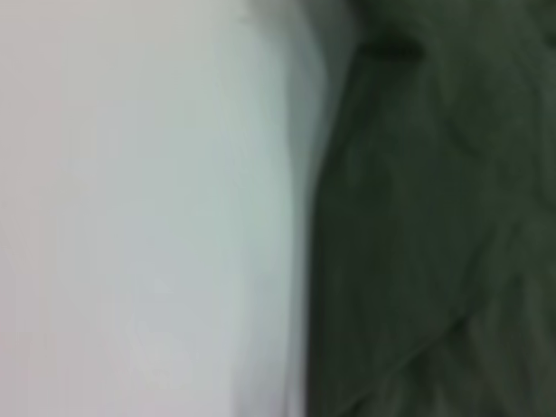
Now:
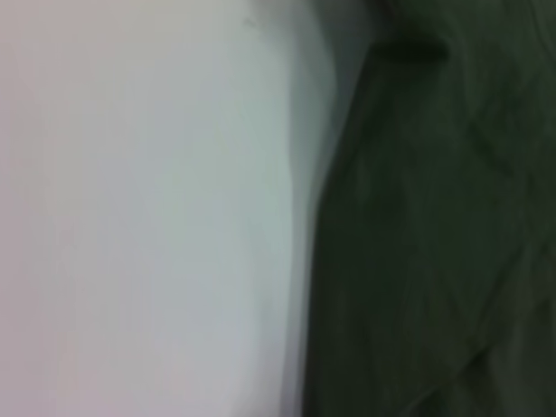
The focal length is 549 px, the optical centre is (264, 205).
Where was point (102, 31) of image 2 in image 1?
[116, 29]
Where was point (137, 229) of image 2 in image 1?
[150, 205]
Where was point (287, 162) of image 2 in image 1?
[281, 148]
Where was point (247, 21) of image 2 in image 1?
[243, 22]
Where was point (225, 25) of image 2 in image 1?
[224, 26]
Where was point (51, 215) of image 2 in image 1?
[75, 192]
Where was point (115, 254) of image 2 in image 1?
[131, 227]
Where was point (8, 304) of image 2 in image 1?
[39, 269]
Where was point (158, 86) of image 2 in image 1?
[166, 79]
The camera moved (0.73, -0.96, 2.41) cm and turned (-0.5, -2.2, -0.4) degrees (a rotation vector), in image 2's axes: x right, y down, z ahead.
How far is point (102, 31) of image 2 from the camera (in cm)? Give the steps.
Match in image 1: (116, 29)
Lens distortion: small
Without the rotation = (116, 29) rotated by (0.5, 2.2, 0.4) degrees = (139, 24)
Shift in x = 139 − 102 = 37 px
Pixels from centre = 139 − 264 = -125 px
Depth = (focal length × move right − pixels from centre × move ahead) ÷ shift = (549 × 0.73 − (-125) × 2.41) ÷ 37 = (400.77 − (-301.25)) ÷ 37 = 702.02 ÷ 37 = 19.0 cm
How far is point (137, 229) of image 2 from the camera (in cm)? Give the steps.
Match in image 1: (150, 205)
Lens distortion: small
Without the rotation = (150, 205) rotated by (0.5, 2.2, 0.4) degrees = (172, 200)
Shift in x = 172 − 137 = 35 px
Pixels from centre = 172 − 264 = -92 px
Depth = (focal length × move right − pixels from centre × move ahead) ÷ shift = (549 × 0.73 − (-92) × 2.41) ÷ 35 = (400.77 − (-221.72)) ÷ 35 = 622.49 ÷ 35 = 17.8 cm
